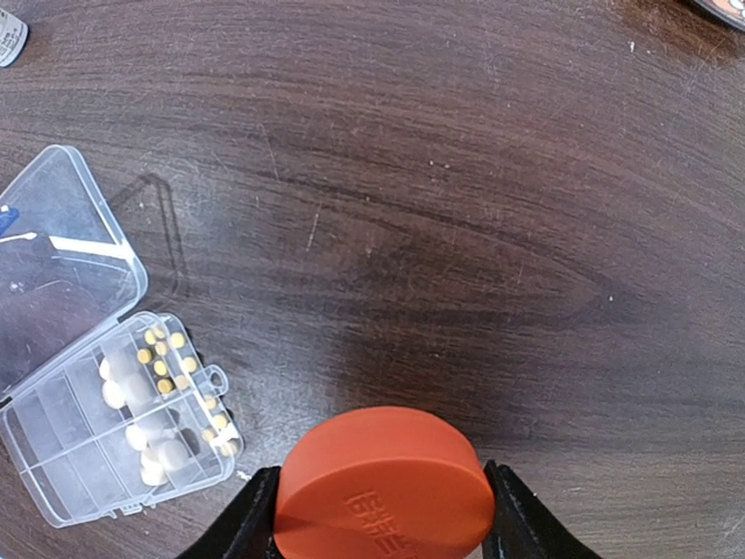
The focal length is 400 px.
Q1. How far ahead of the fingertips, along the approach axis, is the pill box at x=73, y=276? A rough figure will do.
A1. ~6 cm

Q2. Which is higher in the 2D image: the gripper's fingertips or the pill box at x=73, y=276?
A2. the pill box at x=73, y=276

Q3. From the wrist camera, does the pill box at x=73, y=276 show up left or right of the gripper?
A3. left

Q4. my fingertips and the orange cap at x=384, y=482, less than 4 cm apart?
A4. yes

